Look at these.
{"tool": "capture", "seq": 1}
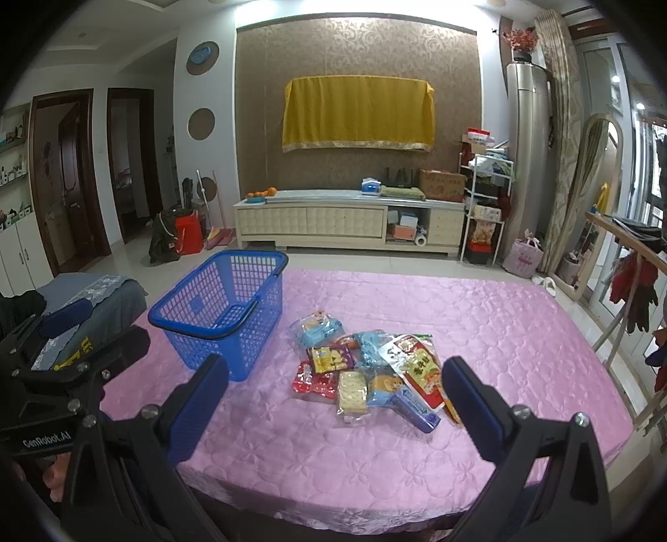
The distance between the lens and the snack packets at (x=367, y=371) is 36.3 centimeters.
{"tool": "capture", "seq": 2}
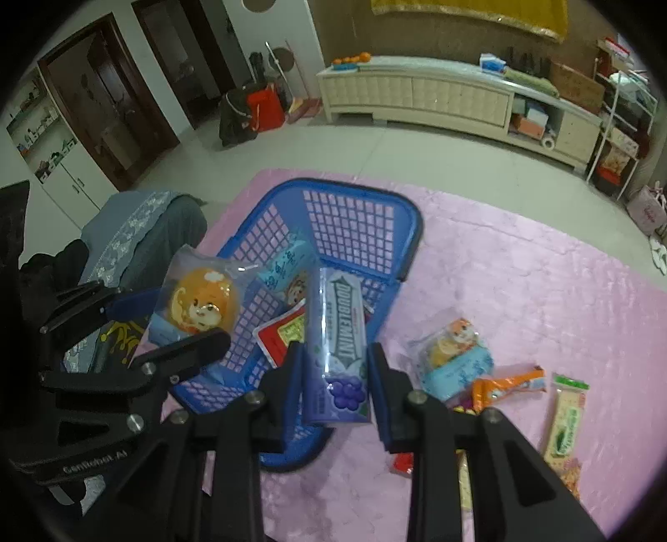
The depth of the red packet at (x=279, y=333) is 29.7 centimeters.
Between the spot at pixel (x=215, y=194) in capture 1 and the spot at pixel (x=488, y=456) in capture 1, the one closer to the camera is the spot at pixel (x=488, y=456) in capture 1.
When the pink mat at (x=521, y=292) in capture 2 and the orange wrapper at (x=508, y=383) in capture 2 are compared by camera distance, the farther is the pink mat.
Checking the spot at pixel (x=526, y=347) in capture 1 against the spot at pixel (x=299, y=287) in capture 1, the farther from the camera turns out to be the spot at pixel (x=299, y=287) in capture 1.
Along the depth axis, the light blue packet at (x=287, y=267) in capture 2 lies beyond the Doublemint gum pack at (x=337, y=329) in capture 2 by 16.9 centimeters.
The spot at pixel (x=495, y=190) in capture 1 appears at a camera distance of 143.1 centimeters.
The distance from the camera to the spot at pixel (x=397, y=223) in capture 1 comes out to 171.3 centimeters.
